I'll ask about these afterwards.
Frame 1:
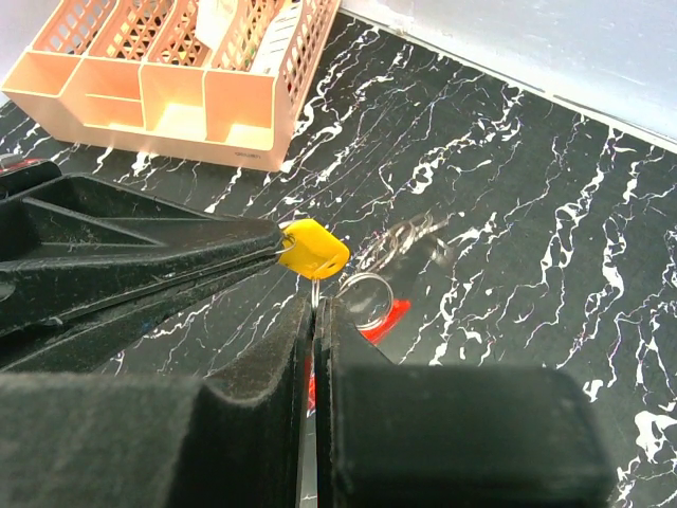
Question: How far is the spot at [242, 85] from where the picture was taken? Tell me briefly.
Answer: 45.7 centimeters from the camera.

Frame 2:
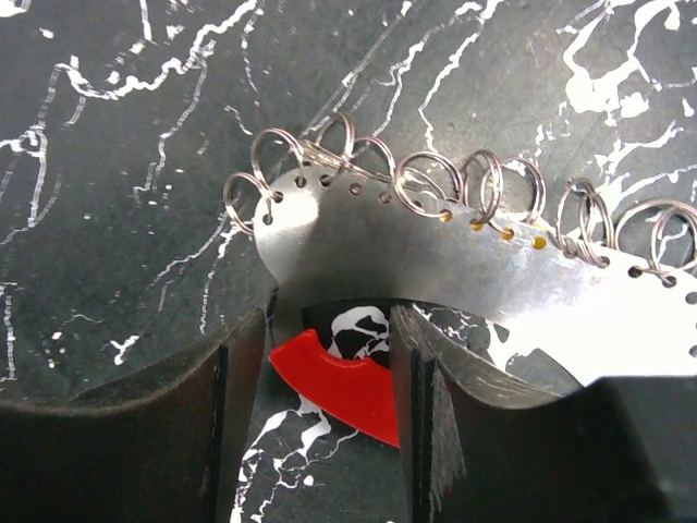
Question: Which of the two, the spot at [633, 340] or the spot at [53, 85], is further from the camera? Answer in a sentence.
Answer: I think the spot at [53, 85].

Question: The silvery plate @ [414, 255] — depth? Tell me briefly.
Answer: Around 14.4 centimeters.

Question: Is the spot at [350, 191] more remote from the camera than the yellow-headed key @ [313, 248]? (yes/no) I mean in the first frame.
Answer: yes

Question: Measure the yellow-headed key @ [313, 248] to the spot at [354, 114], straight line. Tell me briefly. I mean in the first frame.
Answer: Around 39.1 centimeters.

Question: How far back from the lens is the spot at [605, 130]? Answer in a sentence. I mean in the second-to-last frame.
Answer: The spot at [605, 130] sits about 47.6 centimeters away.

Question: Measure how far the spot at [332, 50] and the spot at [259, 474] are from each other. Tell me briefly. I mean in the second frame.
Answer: Best guess: 16.1 centimeters.

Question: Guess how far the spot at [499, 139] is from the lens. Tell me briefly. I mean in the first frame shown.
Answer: Estimated at 48.5 centimeters.

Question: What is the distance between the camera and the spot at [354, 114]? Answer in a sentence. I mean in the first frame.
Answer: I'd say 52.1 centimeters.

